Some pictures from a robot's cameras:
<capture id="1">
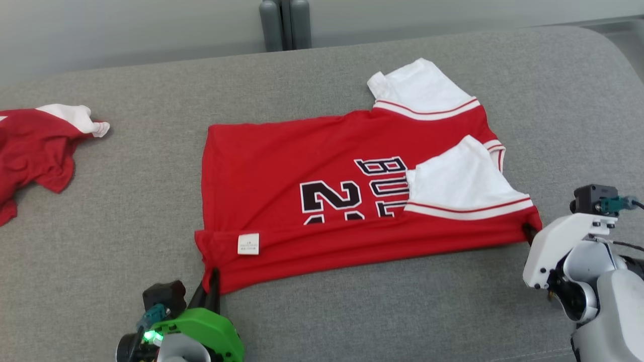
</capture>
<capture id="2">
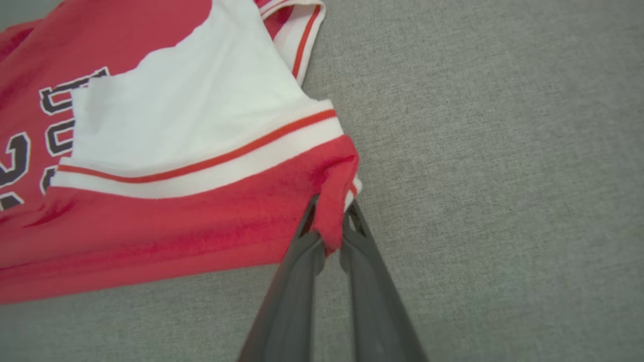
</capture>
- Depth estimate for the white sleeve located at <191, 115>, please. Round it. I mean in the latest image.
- 14 centimeters
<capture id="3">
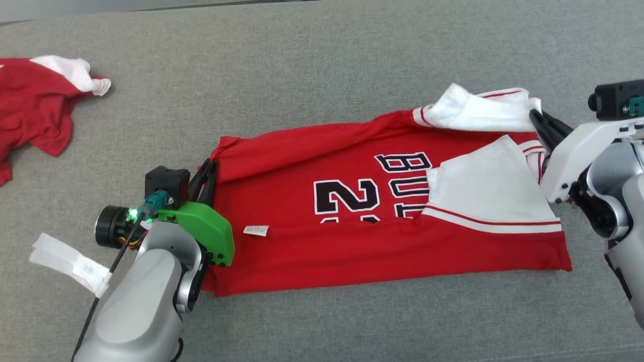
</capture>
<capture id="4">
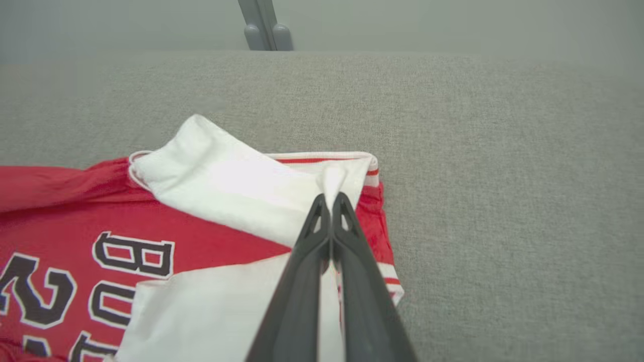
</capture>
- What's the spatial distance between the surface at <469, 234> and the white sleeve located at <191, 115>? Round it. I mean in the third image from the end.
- 16 centimeters
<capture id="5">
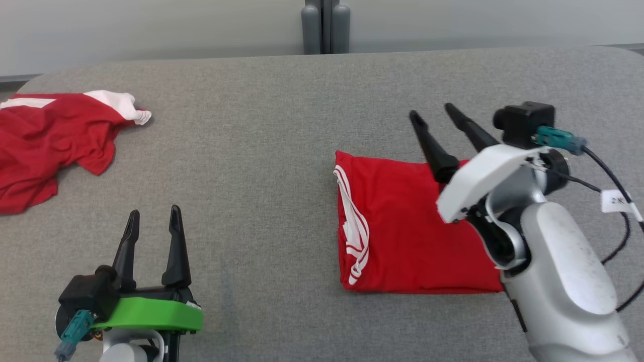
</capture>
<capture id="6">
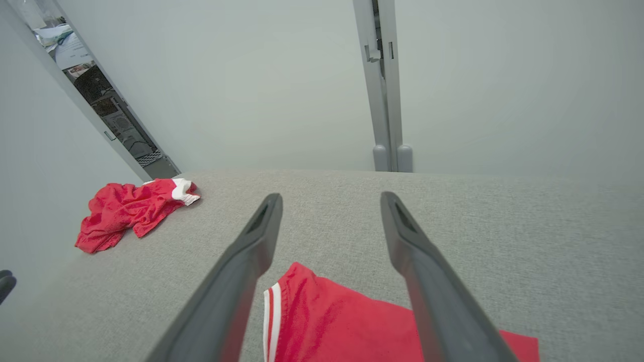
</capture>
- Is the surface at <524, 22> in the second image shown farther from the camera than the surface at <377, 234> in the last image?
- No
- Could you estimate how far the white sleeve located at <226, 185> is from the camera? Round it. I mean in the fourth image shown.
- 13 centimeters
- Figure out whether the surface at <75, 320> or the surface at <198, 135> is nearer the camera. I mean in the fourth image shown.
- The surface at <198, 135>
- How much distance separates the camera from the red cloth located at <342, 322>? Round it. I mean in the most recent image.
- 21 centimeters
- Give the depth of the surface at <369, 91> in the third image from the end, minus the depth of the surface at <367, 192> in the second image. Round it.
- 12 centimeters
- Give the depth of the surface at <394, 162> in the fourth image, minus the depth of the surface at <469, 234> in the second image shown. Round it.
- 8 centimeters
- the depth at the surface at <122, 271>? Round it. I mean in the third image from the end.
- 17 centimeters
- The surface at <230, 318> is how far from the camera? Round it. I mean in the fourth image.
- 14 centimeters
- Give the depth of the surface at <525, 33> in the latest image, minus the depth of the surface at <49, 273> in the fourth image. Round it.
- 26 centimeters
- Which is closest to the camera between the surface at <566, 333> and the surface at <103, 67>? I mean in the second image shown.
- The surface at <566, 333>
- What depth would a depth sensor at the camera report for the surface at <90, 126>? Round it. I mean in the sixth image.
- 74 centimeters
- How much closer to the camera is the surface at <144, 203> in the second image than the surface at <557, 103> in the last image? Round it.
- 35 centimeters
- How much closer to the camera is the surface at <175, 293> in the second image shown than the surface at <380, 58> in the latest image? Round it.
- 43 centimeters
